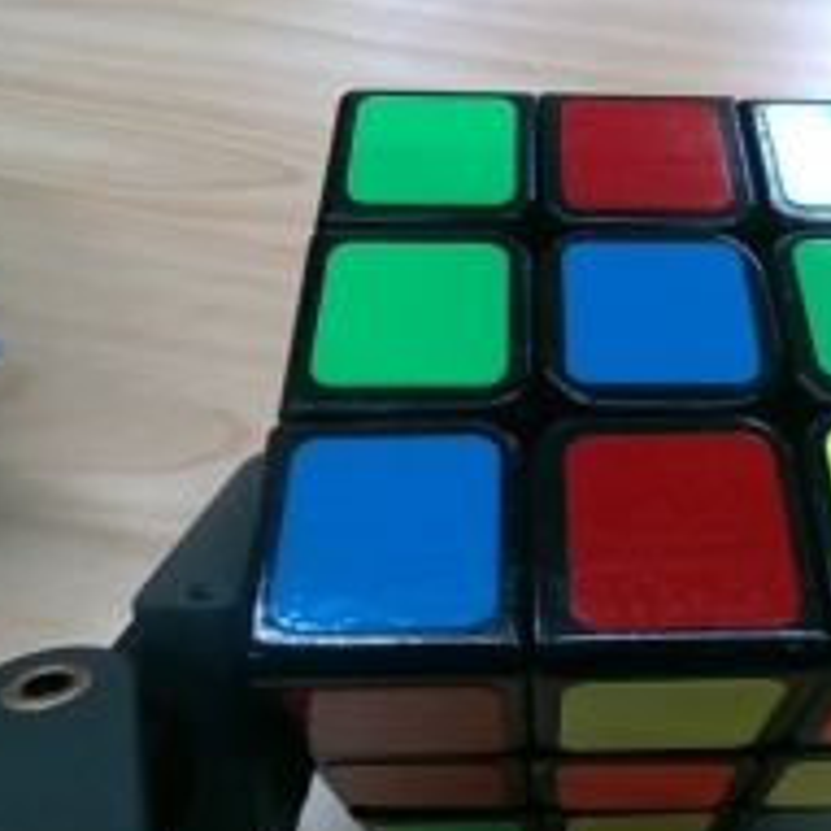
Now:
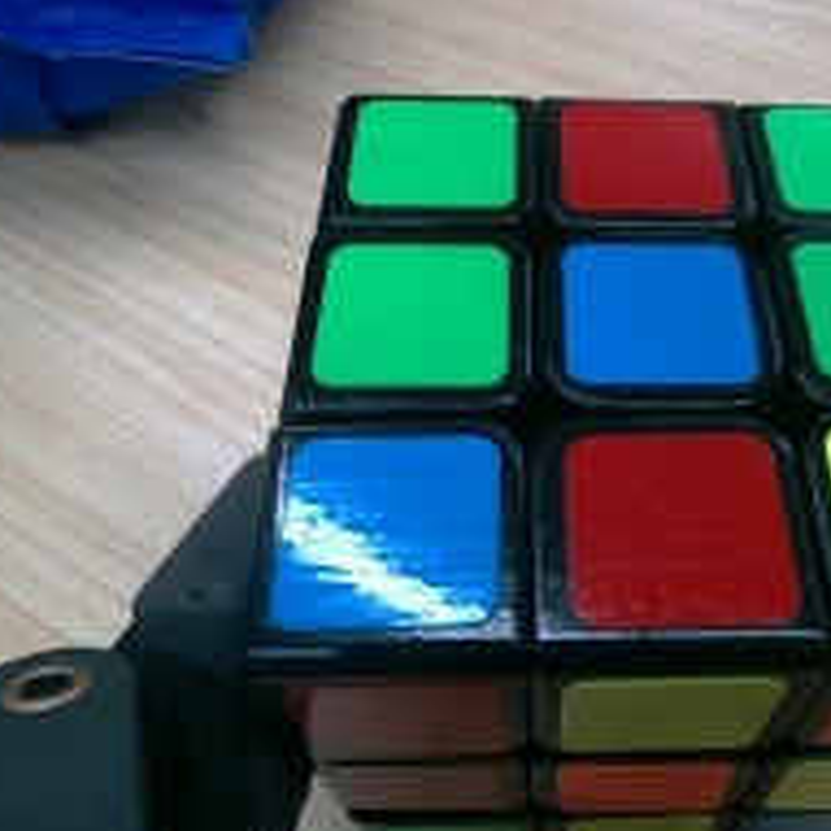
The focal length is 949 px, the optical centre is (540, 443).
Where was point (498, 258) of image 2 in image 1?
moved
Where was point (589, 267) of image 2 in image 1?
moved
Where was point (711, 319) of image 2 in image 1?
moved
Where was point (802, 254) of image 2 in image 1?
moved
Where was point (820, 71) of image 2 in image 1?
hidden
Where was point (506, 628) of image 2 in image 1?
moved
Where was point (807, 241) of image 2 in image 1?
moved
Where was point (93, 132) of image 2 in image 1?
out of view
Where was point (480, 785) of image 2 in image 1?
on the gripper
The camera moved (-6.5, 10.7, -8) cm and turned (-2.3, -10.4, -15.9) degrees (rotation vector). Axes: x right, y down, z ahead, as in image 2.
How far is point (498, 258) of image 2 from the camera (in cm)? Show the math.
In image 1: it moved, so can't triangulate
Depth by eye ≈ 7.9 cm
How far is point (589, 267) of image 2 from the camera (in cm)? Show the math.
In image 1: it moved, so can't triangulate
Depth by eye ≈ 7.8 cm
